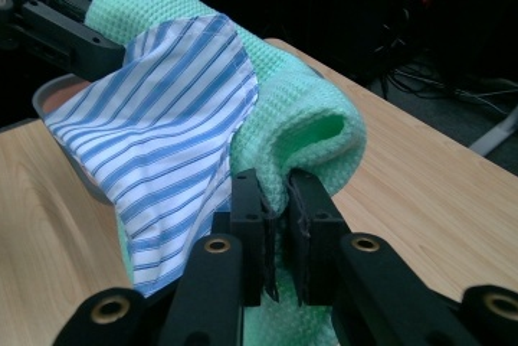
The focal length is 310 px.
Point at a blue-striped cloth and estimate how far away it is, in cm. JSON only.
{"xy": [144, 127], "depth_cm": 12.8}
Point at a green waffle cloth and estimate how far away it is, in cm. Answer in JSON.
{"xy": [301, 131], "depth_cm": 9.5}
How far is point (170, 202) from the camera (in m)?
0.103
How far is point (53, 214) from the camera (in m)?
0.327
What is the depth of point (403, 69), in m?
1.830
